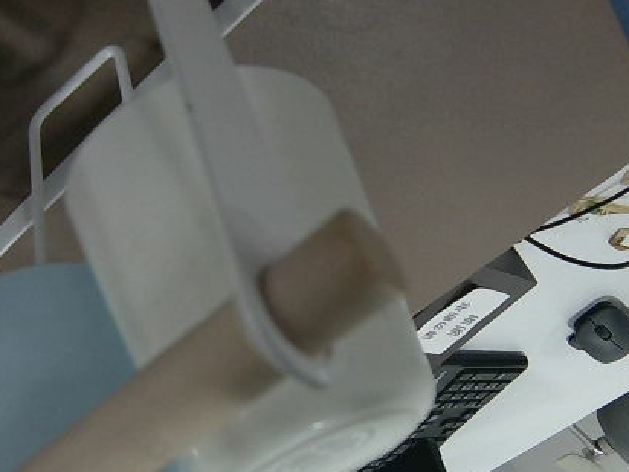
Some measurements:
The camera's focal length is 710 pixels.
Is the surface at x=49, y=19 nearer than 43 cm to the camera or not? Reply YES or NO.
YES

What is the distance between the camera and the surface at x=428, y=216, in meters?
~0.373 m

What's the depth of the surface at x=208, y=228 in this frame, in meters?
~0.141 m

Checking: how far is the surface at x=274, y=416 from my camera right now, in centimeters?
~12.8 cm

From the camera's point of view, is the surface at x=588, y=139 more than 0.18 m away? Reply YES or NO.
YES

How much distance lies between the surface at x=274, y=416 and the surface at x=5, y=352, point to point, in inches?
~3.2 in

